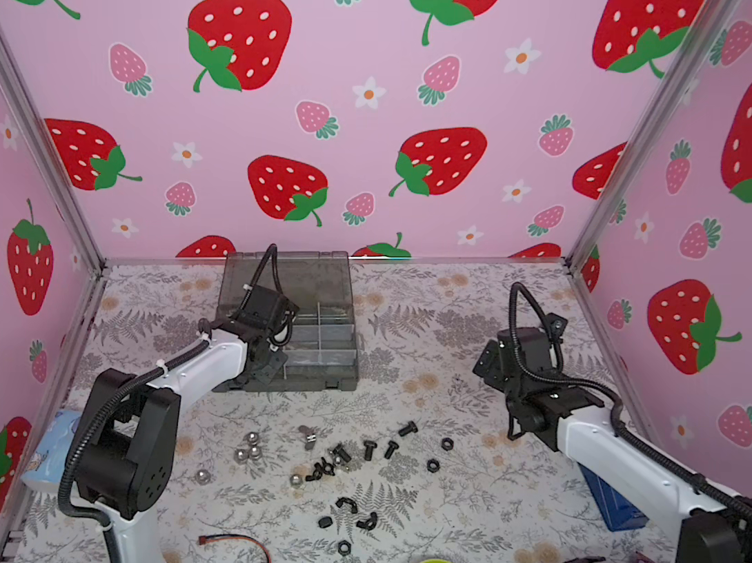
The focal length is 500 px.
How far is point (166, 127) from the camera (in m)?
1.011
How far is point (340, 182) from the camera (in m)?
1.115
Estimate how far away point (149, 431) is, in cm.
50.4
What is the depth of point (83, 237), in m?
1.176
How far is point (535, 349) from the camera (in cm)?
67.0
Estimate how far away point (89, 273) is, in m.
1.256
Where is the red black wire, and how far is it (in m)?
(201, 539), 0.832 m
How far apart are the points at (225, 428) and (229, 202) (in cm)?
51.2
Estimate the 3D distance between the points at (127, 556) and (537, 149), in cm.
103.2
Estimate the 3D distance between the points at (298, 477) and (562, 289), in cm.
76.9
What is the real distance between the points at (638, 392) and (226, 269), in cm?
94.1
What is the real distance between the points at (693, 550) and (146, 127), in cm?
103.9
